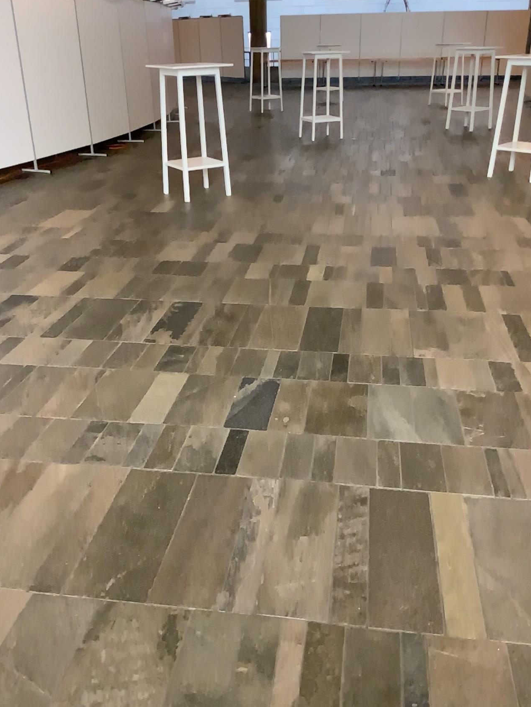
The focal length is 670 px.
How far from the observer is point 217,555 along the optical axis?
2035mm

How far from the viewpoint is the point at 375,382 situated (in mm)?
3008

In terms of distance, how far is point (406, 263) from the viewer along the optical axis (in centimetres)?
447

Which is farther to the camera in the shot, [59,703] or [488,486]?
[488,486]

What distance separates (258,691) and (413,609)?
0.48m

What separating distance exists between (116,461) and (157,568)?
1.97 feet

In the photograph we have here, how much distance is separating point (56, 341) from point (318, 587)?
6.88ft

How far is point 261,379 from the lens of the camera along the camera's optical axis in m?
3.05

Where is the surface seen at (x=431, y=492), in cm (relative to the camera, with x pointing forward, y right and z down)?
(228, 57, 47)

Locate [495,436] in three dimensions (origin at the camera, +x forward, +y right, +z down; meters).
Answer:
(2.59, 0.89, 0.32)

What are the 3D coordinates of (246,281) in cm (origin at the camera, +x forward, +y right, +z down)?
(420, -12, -45)

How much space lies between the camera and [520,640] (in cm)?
173

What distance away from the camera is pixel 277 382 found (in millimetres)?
3018

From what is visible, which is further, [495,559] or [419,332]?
[419,332]

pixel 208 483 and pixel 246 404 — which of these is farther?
pixel 246 404

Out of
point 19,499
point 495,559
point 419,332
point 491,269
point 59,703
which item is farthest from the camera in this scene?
point 491,269

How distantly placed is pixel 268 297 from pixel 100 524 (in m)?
2.06

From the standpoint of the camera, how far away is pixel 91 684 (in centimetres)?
165

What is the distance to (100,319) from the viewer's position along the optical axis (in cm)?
370

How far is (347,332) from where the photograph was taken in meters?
3.50

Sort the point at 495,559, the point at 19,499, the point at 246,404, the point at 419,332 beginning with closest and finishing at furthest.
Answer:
1. the point at 495,559
2. the point at 19,499
3. the point at 246,404
4. the point at 419,332

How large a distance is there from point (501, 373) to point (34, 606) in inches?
85.7

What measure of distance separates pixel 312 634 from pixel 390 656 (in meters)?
0.20
